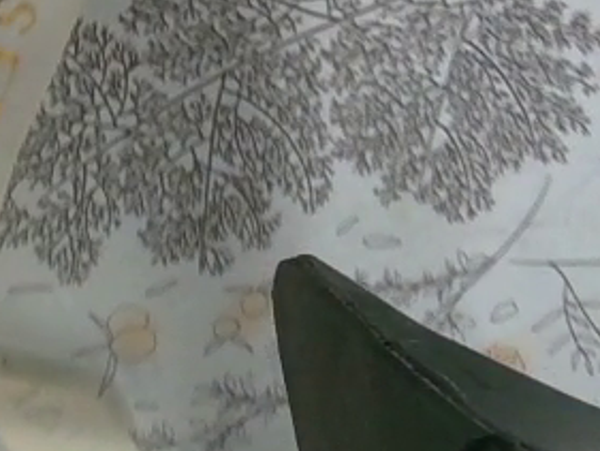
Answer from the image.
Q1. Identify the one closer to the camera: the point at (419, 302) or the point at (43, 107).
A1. point at (43, 107)

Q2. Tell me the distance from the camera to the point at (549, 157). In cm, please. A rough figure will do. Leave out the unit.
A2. 23

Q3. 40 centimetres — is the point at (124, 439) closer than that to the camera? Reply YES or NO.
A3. YES

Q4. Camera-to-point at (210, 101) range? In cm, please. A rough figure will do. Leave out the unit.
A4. 20

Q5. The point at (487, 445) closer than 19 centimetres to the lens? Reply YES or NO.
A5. YES

